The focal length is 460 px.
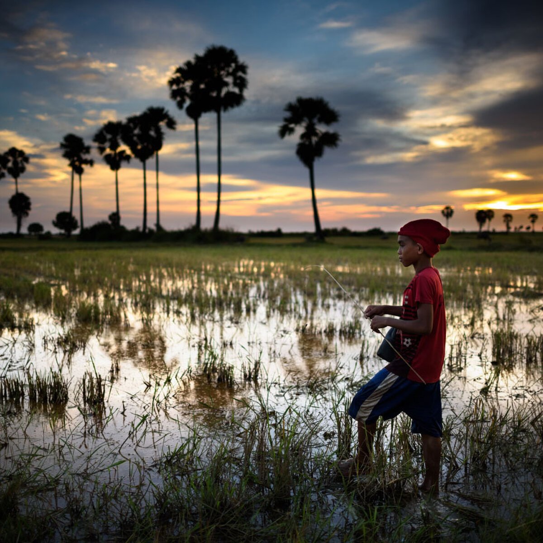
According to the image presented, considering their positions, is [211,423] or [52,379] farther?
[52,379]

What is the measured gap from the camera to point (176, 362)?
4.99m

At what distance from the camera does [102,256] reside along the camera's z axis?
71.9 feet

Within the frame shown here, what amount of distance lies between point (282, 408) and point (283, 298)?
19.6 ft

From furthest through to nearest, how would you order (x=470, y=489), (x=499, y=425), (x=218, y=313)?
(x=218, y=313), (x=499, y=425), (x=470, y=489)

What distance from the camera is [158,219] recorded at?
169ft

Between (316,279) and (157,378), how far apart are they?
9223mm

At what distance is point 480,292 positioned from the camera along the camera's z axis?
10.3 metres

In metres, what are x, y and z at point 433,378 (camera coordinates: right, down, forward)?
(0.91, 0.61, 2.61)

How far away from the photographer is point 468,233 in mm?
67875

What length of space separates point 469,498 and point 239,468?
128cm

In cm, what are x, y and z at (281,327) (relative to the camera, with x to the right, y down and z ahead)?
(15, 84, 693)

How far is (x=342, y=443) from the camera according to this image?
300 cm

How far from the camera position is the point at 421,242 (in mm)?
2701

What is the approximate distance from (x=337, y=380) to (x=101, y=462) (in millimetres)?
2318

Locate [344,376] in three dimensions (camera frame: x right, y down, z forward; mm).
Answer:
(722, 1041, 4594)

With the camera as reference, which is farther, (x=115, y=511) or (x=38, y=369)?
(x=38, y=369)

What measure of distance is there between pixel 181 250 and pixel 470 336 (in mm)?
24809

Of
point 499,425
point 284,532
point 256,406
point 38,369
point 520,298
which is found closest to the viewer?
point 284,532

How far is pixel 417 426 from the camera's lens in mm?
2629

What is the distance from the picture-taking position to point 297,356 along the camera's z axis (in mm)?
5336

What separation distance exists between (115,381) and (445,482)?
9.76ft

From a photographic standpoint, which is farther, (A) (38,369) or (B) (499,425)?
(A) (38,369)
